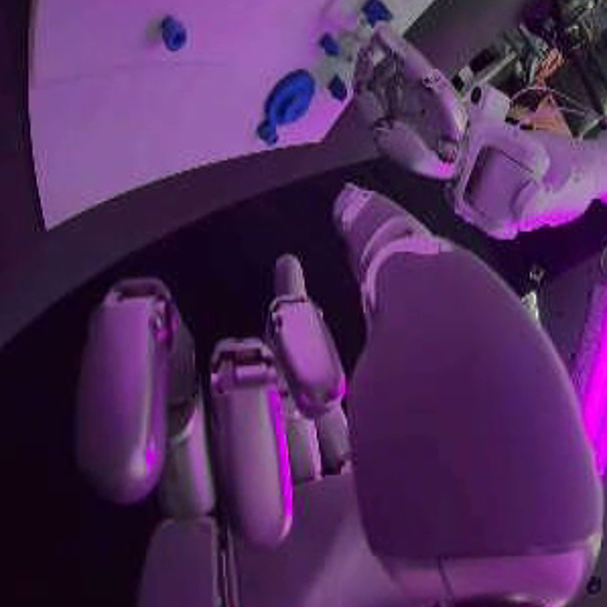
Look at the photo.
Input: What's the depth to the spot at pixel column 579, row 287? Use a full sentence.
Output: The spot at pixel column 579, row 287 lies at roughly 146.1 centimetres from the camera.
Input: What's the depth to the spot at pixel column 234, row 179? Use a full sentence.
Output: The spot at pixel column 234, row 179 lies at roughly 36.0 centimetres from the camera.
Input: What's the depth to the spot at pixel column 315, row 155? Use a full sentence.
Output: The spot at pixel column 315, row 155 lies at roughly 47.6 centimetres from the camera.
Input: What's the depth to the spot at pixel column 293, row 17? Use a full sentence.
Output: The spot at pixel column 293, row 17 lies at roughly 18.4 centimetres from the camera.
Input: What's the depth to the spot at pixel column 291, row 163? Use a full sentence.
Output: The spot at pixel column 291, row 163 lies at roughly 43.8 centimetres from the camera.
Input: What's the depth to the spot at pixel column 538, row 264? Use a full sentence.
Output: The spot at pixel column 538, row 264 lies at roughly 185.4 centimetres from the camera.
